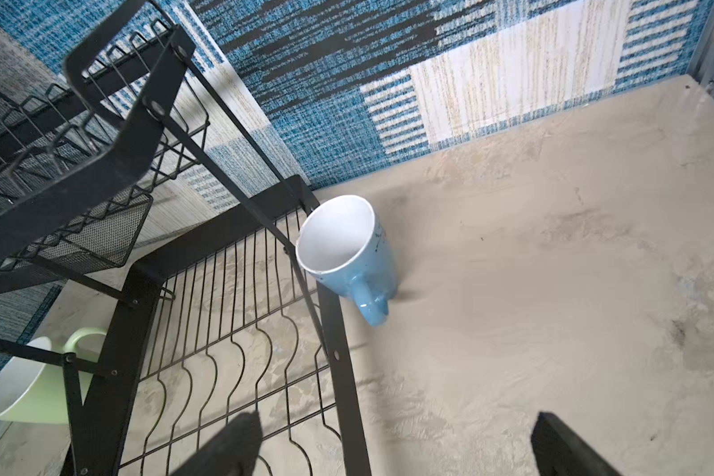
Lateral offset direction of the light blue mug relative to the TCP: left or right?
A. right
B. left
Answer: B
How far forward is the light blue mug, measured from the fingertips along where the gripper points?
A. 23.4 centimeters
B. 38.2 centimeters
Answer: A
